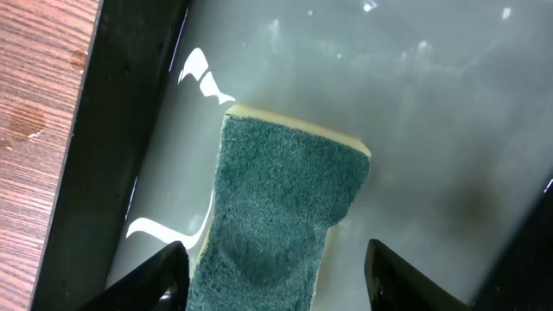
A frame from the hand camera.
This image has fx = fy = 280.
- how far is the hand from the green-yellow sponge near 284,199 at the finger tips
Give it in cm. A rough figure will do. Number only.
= 2
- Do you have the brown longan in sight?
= no
